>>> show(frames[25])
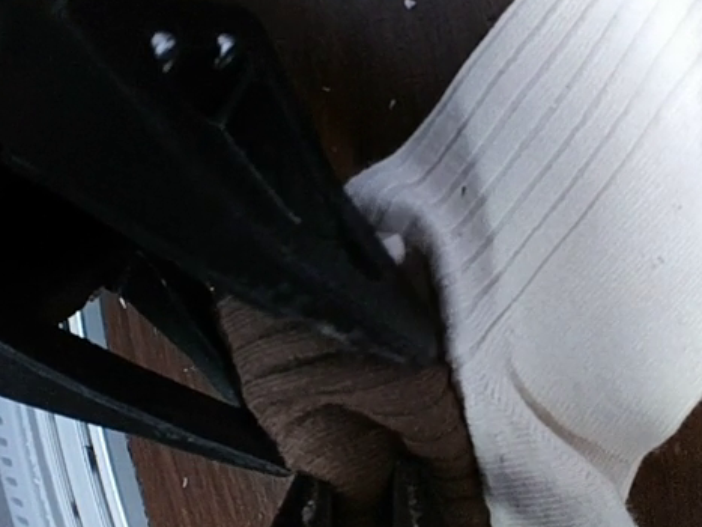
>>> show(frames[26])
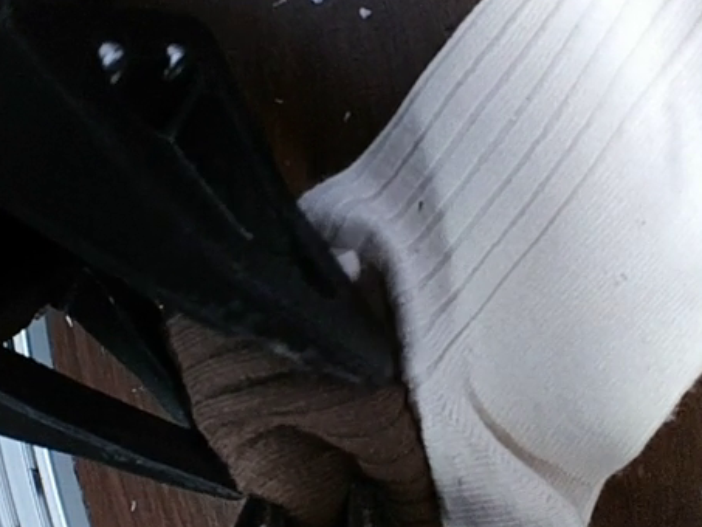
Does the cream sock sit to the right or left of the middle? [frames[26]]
right
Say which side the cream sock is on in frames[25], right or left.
right
